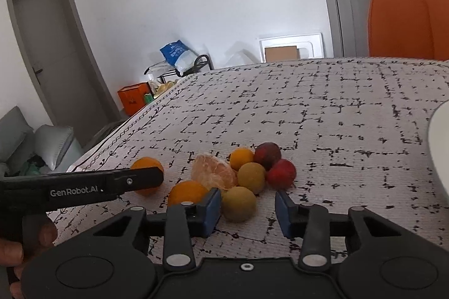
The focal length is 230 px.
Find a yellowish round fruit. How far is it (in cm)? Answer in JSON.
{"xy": [237, 201], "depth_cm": 16.5}
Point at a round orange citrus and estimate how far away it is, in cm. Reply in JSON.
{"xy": [241, 156], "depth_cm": 20.6}
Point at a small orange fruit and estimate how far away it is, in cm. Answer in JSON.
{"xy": [189, 190], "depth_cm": 16.1}
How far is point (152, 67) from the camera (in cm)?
181.6
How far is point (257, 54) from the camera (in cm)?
169.4
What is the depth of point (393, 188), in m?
0.154
